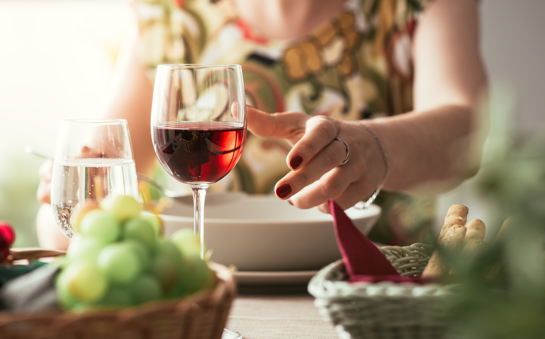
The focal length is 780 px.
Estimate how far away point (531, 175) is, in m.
0.370
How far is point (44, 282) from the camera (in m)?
0.467
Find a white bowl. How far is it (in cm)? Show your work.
Pixel: (265, 232)
Endpoints: (164, 221), (365, 233)
Size in pixels = √((365 − 164)² + (233 − 221)²) = 201 px
Physical size ≈ 19.0 cm
Depth = focal length × physical size ÷ size in pixels = 780 × 19.0 ÷ 201 = 73.7 cm
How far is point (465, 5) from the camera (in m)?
1.161
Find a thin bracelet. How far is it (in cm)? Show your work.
Pixel: (387, 171)
Endpoints: (367, 208), (377, 135)
Size in pixels = √((377 − 367)² + (208 − 135)²) = 74 px
Physical size ≈ 7.6 cm
Depth = focal length × physical size ÷ size in pixels = 780 × 7.6 ÷ 74 = 80.1 cm
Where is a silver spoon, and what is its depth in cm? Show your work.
Pixel: (139, 176)
Endpoints: (24, 148), (191, 199)
Size in pixels = √((191 − 24)² + (199 − 148)²) = 175 px
Physical size ≈ 20.1 cm
Depth = focal length × physical size ÷ size in pixels = 780 × 20.1 ÷ 175 = 89.6 cm
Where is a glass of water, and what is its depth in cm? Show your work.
Pixel: (90, 166)
Endpoints: (60, 227), (115, 120)
Size in pixels = √((115 − 60)² + (227 − 120)²) = 120 px
Physical size ≈ 10.0 cm
Depth = focal length × physical size ÷ size in pixels = 780 × 10.0 ÷ 120 = 65.0 cm
